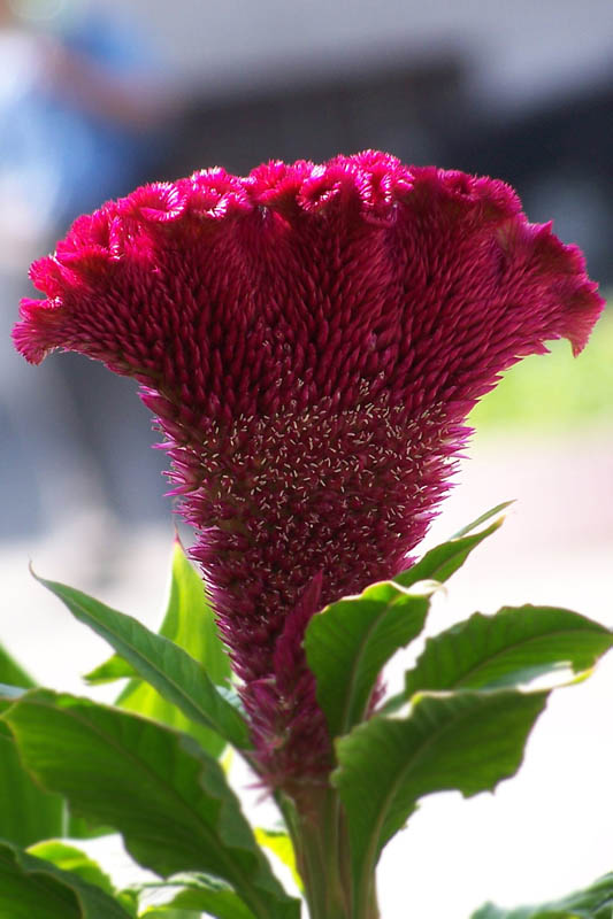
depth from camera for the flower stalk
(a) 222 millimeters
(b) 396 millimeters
(b) 396 millimeters

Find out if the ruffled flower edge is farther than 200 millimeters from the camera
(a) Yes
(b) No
(a) Yes

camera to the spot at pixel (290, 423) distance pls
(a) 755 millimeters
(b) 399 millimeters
(b) 399 millimeters

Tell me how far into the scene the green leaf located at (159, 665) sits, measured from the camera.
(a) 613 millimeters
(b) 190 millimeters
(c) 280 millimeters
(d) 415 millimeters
(d) 415 millimeters

